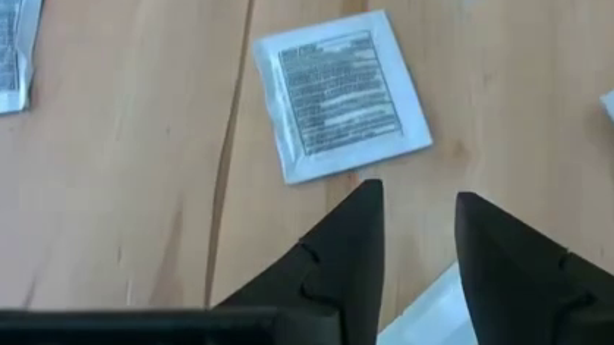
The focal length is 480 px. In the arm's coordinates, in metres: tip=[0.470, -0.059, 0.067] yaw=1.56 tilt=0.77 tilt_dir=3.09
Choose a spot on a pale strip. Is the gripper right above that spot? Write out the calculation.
Pale strip: at (418, 332)
Going straight down, the gripper lands at: (401, 247)
Offset right in the picture ≈ 0.004 m
Offset up in the picture ≈ -0.025 m
Picture right, in the arm's axes = (cos(yaw), sin(yaw)) = (cos(1.56), sin(1.56)) = (0.011, 1.000)
Picture up, in the arm's axes = (-sin(yaw), cos(yaw)) = (-1.000, 0.011)
Move = offset right × picture right + offset up × picture up = 0.004 × (0.011, 1.000) + (-0.025) × (-1.000, 0.011) = (0.025, 0.004) m
Target = tip + move = (0.470, -0.059) + (0.025, 0.004) = (0.495, -0.055) m
Length of the move = √(0.025² + 0.004²) = 0.025 m
Lined up (within 0.02 m)? 0.025 ≥ 0.02, so no
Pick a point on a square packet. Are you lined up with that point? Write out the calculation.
Square packet: at (339, 93)
Going straight down, the gripper lands at: (401, 247)
Offset right in the picture ≈ -0.022 m
Offset up in the picture ≈ 0.052 m
Picture right, in the arm's axes = (cos(yaw), sin(yaw)) = (cos(1.56), sin(1.56)) = (0.011, 1.000)
Picture up, in the arm's axes = (-sin(yaw), cos(yaw)) = (-1.000, 0.011)
Move = offset right × picture right + offset up × picture up = -0.022 × (0.011, 1.000) + 0.052 × (-1.000, 0.011) = (-0.052, -0.021) m
Target = tip + move = (0.470, -0.059) + (-0.052, -0.021) = (0.418, -0.080) m
Length of the move = √((-0.052)² + (-0.021)²) = 0.056 m
Lined up (within 0.02 m)? 0.056 ≥ 0.02, so no
